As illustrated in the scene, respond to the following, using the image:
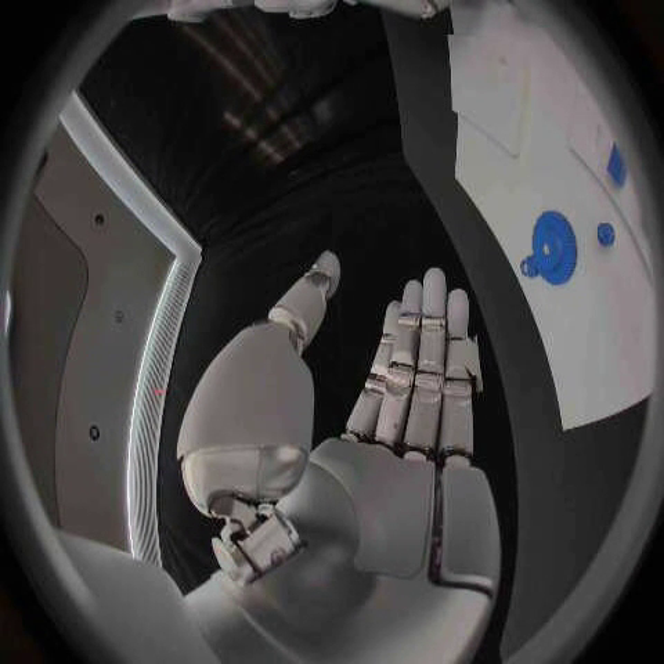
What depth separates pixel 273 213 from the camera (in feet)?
3.707

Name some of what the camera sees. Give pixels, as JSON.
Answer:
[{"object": "gear", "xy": [554, 249]}]

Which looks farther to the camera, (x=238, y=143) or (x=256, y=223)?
(x=256, y=223)

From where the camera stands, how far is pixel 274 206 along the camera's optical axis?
115.0cm

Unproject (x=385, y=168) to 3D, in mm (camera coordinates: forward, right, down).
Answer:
(906, 286, -755)

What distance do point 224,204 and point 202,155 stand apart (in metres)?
0.362

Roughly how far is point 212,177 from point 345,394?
4.596ft

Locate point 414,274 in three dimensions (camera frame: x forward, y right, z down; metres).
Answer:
(0.691, 0.309, -0.183)

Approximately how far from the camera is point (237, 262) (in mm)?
1128

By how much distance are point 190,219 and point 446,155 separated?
1.761m

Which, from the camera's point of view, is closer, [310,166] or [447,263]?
[447,263]

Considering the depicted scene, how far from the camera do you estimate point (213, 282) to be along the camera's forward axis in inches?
46.54

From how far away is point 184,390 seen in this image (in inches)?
40.18

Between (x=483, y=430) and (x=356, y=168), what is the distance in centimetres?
121.9

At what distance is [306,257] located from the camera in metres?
0.905

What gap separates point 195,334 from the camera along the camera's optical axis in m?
1.114

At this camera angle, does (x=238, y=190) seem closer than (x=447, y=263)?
No

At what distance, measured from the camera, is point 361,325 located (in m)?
0.715
